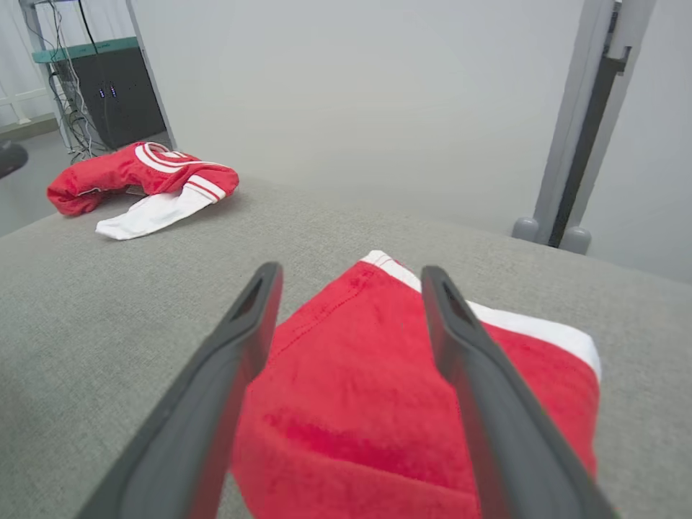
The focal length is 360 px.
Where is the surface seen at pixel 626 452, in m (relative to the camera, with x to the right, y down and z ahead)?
(0.139, 0.096, 0.167)

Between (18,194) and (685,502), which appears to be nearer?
(685,502)

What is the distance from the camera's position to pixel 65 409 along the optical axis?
0.689ft

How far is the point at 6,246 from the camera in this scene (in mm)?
394

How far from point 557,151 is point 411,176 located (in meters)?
0.249

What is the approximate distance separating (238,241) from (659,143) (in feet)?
1.815

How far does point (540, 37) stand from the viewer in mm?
461

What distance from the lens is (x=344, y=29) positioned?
1.997 ft

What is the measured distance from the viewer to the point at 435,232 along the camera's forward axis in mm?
366

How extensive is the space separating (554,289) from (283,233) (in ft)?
0.827

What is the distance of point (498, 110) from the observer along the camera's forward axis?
21.14 inches

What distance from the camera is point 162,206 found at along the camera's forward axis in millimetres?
402

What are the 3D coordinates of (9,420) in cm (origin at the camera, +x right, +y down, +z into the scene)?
(-20.3, 9.7, 20.8)

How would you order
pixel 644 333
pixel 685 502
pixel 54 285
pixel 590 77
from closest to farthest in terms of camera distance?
pixel 685 502 < pixel 644 333 < pixel 54 285 < pixel 590 77

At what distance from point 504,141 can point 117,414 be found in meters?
0.591

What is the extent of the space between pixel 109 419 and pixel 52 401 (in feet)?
0.151

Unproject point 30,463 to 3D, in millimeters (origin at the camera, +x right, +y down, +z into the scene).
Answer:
(-171, 111, 187)

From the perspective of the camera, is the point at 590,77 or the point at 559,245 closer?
the point at 590,77

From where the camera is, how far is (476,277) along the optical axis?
0.292m

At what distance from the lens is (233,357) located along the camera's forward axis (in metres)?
0.075

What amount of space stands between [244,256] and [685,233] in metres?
0.602

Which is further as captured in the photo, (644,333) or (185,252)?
(185,252)

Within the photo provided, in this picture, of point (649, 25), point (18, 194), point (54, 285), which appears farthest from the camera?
point (18, 194)
